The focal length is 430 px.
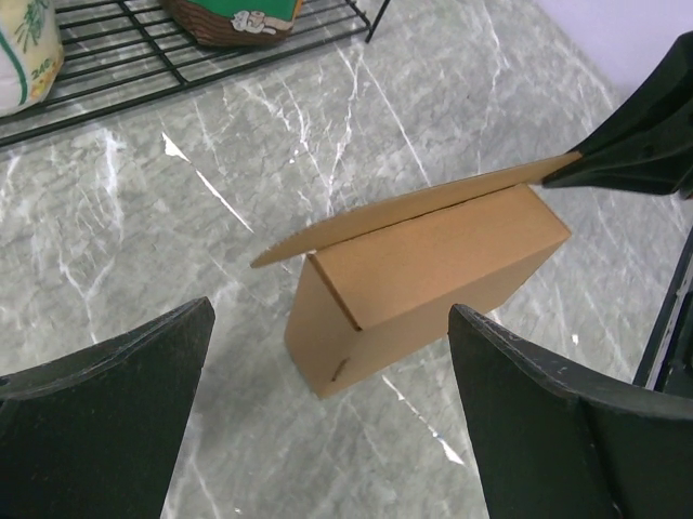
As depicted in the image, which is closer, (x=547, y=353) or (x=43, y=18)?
(x=547, y=353)

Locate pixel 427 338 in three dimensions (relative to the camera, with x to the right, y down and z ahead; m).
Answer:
(0.059, 0.055, 0.303)

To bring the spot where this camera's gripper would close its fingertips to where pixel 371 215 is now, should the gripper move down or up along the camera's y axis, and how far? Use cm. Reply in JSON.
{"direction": "up", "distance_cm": 4.0}

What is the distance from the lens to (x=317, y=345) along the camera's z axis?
0.802 feet

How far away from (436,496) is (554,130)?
438mm

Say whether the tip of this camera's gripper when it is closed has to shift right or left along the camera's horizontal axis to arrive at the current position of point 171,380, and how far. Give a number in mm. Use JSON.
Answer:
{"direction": "left", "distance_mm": 42}

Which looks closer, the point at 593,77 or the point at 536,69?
the point at 536,69

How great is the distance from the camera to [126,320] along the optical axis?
25.5 cm

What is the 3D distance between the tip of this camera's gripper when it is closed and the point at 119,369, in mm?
73

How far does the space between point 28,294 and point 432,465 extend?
278mm

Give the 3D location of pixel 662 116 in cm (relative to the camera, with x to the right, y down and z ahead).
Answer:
(17.2, -7.9, 22.7)

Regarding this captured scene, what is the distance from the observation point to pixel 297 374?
28.2 centimetres

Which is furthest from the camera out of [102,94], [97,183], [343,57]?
[343,57]

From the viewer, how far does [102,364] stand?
0.088m

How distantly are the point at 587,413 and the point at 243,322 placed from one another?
9.50 inches

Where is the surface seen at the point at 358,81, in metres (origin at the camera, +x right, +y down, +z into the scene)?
(0.014, -0.176, 0.411)

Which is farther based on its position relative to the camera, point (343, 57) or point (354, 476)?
point (343, 57)

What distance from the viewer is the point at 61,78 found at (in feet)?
0.956

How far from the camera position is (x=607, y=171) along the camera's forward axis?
269 millimetres

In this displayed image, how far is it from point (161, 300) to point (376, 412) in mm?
161

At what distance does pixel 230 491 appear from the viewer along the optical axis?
24.2 centimetres

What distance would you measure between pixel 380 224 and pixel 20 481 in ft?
0.597

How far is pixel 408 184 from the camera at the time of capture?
1.264 feet

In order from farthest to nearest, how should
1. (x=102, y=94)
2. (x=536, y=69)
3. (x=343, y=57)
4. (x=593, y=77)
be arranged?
(x=593, y=77), (x=536, y=69), (x=343, y=57), (x=102, y=94)

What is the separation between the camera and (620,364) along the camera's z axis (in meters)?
0.405

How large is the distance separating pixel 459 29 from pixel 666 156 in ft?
1.216

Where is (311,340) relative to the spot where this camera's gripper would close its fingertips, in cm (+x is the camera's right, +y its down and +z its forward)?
(-1.4, 2.8, 9.9)
